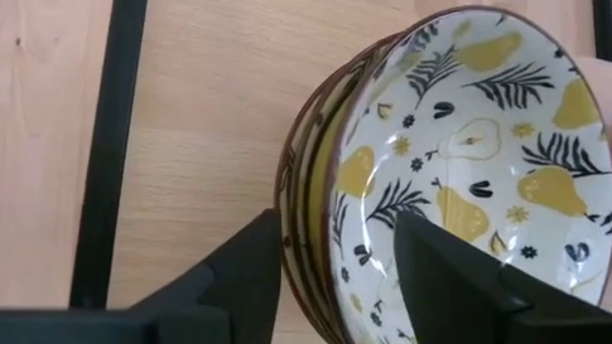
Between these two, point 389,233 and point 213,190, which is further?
point 213,190

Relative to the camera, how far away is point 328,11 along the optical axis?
0.226 meters

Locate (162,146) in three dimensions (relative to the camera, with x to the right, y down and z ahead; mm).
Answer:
(-68, -12, 192)

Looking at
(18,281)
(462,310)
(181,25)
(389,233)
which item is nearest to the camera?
(462,310)

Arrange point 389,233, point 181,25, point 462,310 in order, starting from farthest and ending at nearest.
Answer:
point 181,25, point 389,233, point 462,310

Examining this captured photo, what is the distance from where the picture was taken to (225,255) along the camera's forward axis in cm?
7.6

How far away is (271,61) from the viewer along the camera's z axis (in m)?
0.212

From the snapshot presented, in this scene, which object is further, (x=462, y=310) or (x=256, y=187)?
(x=256, y=187)

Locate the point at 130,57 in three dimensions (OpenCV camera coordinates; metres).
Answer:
(-0.071, -0.046, 0.163)

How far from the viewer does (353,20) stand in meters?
0.230

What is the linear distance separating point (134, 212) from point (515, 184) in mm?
164

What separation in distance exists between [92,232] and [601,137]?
7.44 inches

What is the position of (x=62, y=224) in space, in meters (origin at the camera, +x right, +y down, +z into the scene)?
(-0.184, 0.040, 0.304)

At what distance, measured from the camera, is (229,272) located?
2.70 inches

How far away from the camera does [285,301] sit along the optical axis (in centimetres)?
21.2

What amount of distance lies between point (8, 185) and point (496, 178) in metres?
0.322

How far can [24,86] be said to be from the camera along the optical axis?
308 millimetres

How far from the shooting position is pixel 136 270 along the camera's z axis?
7.29 inches

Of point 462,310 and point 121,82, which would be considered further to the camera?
point 121,82

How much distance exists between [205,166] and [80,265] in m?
0.073

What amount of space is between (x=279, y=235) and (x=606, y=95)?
265 mm

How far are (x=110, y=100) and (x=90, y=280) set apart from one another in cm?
6.8

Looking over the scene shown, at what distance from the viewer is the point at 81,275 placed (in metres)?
0.143
